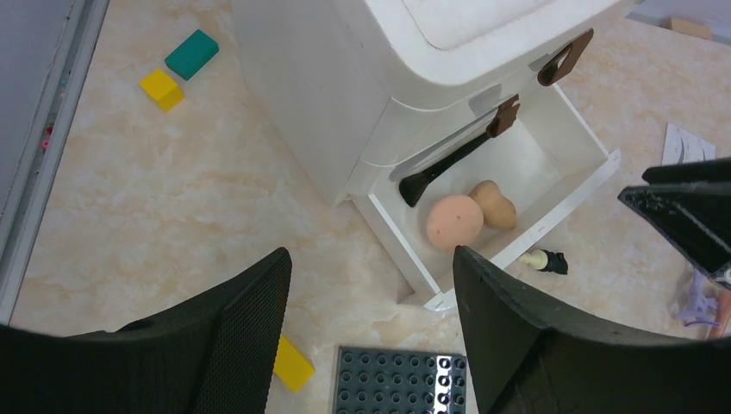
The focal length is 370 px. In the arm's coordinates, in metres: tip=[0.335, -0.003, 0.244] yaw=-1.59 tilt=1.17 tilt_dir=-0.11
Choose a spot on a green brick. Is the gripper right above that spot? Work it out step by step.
Green brick: pixel (196, 49)
Going straight down, the gripper lands at: (322, 292)
Gap right in the picture ≈ -0.139 m
Gap up in the picture ≈ 0.236 m
Picture right, in the arm's axes = (cos(yaw), sin(yaw)) = (cos(-1.59), sin(-1.59)) = (-0.019, -1.000)
Picture up, in the arm's axes = (-sin(yaw), cos(yaw)) = (1.000, -0.019)
Move = gap right * picture right + gap up * picture up = -0.139 * (-0.019, -1.000) + 0.236 * (1.000, -0.019) = (0.239, 0.135) m
Target = tip + move = (0.335, -0.003) + (0.239, 0.135) = (0.574, 0.132) m
Distance to move = sqrt(0.239^2 + 0.135^2) = 0.274 m
Lined up (within 0.02 m)? 0.274 >= 0.02, so no
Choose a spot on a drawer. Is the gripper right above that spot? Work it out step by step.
Drawer: pixel (546, 161)
Going straight down, the gripper lands at: (322, 292)
Gap right in the picture ≈ 0.257 m
Gap up in the picture ≈ 0.153 m
Picture right, in the arm's axes = (cos(yaw), sin(yaw)) = (cos(-1.59), sin(-1.59)) = (-0.019, -1.000)
Picture up, in the arm's axes = (-sin(yaw), cos(yaw)) = (1.000, -0.019)
Move = gap right * picture right + gap up * picture up = 0.257 * (-0.019, -1.000) + 0.153 * (1.000, -0.019) = (0.148, -0.260) m
Target = tip + move = (0.335, -0.003) + (0.148, -0.260) = (0.483, -0.263) m
Distance to move = sqrt(0.148^2 + (-0.260)^2) = 0.299 m
Lined up (within 0.02 m)? 0.299 >= 0.02, so no
